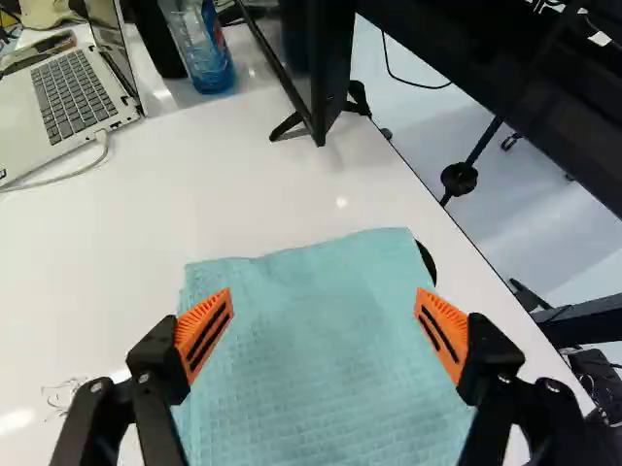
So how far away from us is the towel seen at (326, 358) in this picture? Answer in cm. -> 20.2 centimetres
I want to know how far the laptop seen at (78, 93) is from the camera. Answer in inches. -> 14.7 inches
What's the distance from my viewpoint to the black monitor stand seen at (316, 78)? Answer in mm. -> 210 millimetres
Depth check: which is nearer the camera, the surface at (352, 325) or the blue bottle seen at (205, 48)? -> the surface at (352, 325)
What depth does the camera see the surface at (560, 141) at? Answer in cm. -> 25.8 centimetres
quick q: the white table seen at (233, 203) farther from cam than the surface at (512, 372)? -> yes
